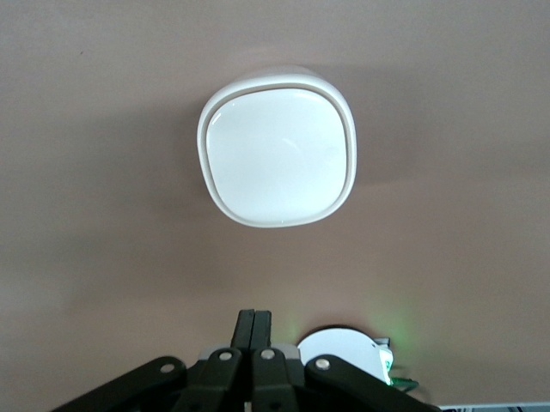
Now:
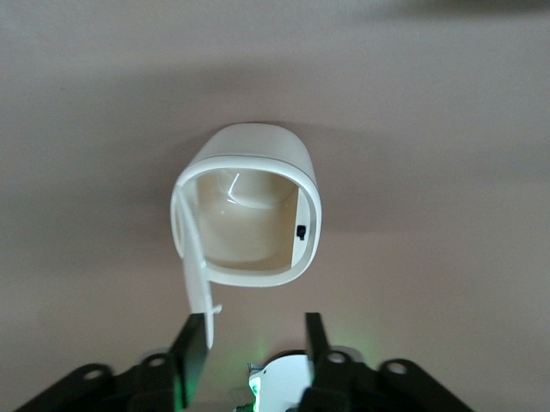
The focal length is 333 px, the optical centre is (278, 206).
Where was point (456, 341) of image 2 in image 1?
[502, 303]
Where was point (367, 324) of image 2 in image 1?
[404, 289]
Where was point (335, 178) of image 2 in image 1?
[364, 124]
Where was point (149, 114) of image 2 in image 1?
[167, 68]
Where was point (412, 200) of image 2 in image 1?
[447, 143]
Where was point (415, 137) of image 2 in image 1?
[447, 70]
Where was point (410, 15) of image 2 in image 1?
out of view
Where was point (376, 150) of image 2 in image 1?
[406, 89]
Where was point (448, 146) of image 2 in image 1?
[483, 77]
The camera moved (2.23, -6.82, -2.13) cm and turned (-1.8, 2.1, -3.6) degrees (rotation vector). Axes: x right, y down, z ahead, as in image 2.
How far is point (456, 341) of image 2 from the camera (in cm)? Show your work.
Same point in image 1: (502, 303)
Lens distortion: small
With the camera's turn undone = (502, 303) rotated by (1.8, -2.1, 3.6) degrees = (477, 303)
Disparity in y = 303 - 341 = -38 px
Pixels from centre = 303 - 206 = 97 px
Depth = (focal length × move down - pixels from centre × move ahead) / disparity = (333 × (-6.82) - 97 × (-2.13)) / (-38) = (-2271.06 - (-206.61)) / (-38) = -2064.45 / (-38) = 54.3 cm
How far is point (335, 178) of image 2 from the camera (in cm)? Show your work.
Same point in image 1: (364, 124)
Lens distortion: small
With the camera's turn undone = (364, 124) rotated by (1.8, -2.1, 3.6) degrees = (357, 119)
Disparity in y = 119 - 178 = -59 px
Pixels from centre = 119 - 206 = -87 px
Depth = (focal length × move down - pixels from centre × move ahead) / disparity = (333 × (-6.82) - (-87) × (-2.13)) / (-59) = (-2271.06 - 185.31) / (-59) = -2456.37 / (-59) = 41.6 cm
